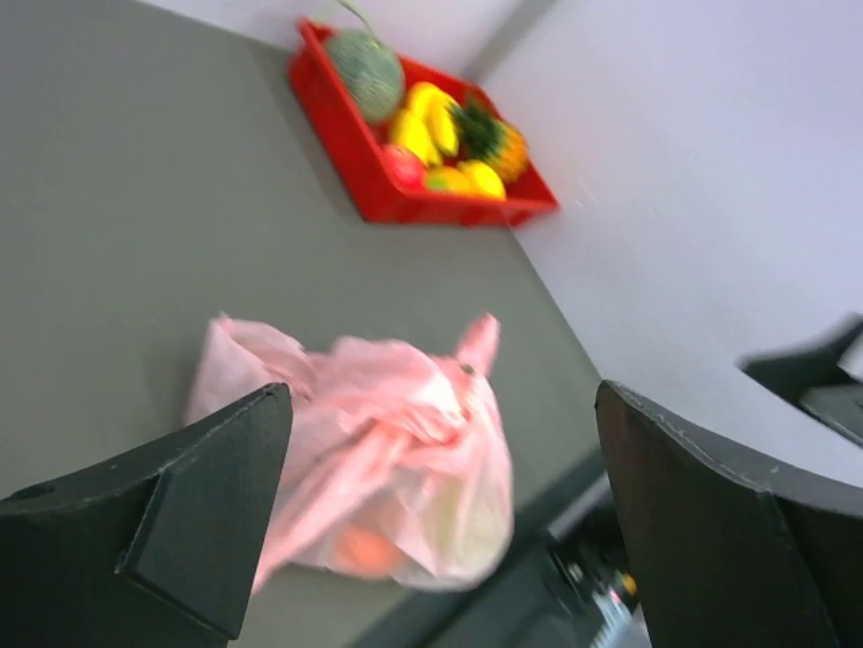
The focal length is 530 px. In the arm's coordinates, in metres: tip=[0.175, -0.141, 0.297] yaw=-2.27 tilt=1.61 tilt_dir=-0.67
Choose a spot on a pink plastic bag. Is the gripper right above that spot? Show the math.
Pink plastic bag: at (397, 485)
Going straight down, the gripper lands at: (145, 610)
Error right in the picture ≈ 0.103 m
Error up in the picture ≈ 0.072 m
Picture right, in the arm's axes = (cos(yaw), sin(yaw)) = (cos(-2.27), sin(-2.27)) = (-0.644, -0.765)
Picture up, in the arm's axes = (-sin(yaw), cos(yaw)) = (0.765, -0.644)
Move = error right · picture right + error up · picture up = 0.103 · (-0.644, -0.765) + 0.072 · (0.765, -0.644) = (-0.011, -0.125) m
New position = tip + move = (0.175, -0.141) + (-0.011, -0.125) = (0.164, -0.266) m
Distance to move = √((-0.011)² + (-0.125)²) = 0.125 m
Lined up (within 0.02 m)? 0.125 ≥ 0.02, so no
